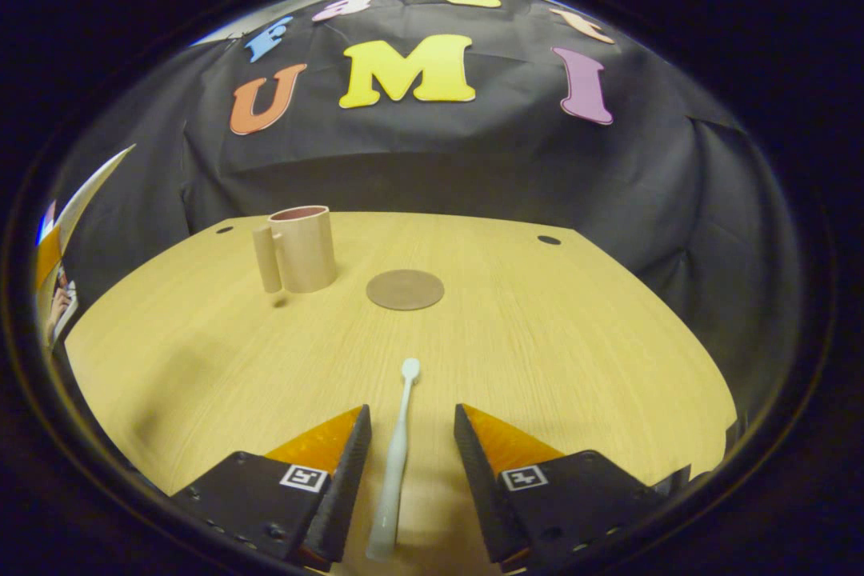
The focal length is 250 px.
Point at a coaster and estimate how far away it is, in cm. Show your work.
Position in the image: (400, 289)
Opposite edges: (366, 290), (443, 290)
Apparent size = 443 − 366 = 77 px
Real size ≈ 9.6 cm
Depth = focal length × real size / apparent size = 250 × 9.6 / 77 = 31.2 cm
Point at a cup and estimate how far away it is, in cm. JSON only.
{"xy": [294, 245], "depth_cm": 26.8}
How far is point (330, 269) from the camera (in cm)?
31.9
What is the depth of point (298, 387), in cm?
17.8
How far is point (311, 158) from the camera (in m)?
0.60
